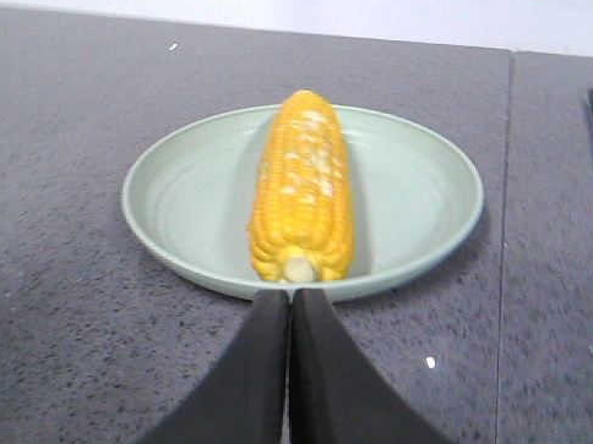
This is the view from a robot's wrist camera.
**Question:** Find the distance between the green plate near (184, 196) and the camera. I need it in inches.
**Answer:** 14.3 in

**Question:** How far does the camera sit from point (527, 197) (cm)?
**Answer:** 37.6 cm

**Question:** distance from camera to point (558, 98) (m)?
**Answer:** 0.505 m

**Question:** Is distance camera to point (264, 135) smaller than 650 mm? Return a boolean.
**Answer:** True

